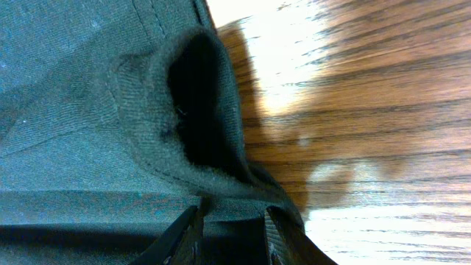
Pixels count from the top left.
[request] Does the hand have to go higher or lower in its camera image to point at the black fabric at <121, 138>? Return JSON.
[reply] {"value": "up"}
[request] does the gripper need to shift left to line up with the black fabric at <121, 138>
Return JSON.
[reply] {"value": true}
[request] Measured only along the gripper's pointing direction, how far away from the fingertips is the black fabric at <121, 138>, in centimeters? Round it. Return JSON.
[reply] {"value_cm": 1}
